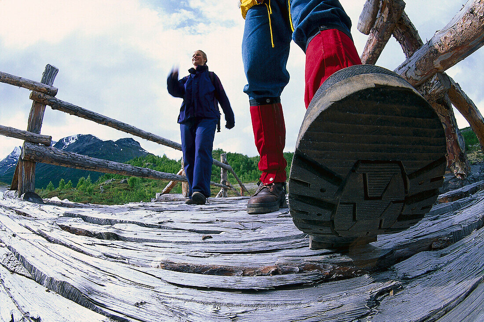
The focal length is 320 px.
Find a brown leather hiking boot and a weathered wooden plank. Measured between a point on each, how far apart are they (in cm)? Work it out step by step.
Brown leather hiking boot: pixel (267, 198), depth ≈ 170.7 cm
Weathered wooden plank: pixel (33, 127), depth ≈ 278.9 cm
Offset in the image plane ≈ 202.3 cm
Depth offset = 278.9 − 170.7 = 108.2 cm
Distance = √(offset in the image plane² + depth offset²) = √(202.3² + 108.2²) = 229.4 cm
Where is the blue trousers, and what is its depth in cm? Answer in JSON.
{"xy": [198, 152], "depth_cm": 288.4}
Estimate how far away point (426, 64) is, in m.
2.16
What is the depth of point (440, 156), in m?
0.91
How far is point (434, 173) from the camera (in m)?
0.92
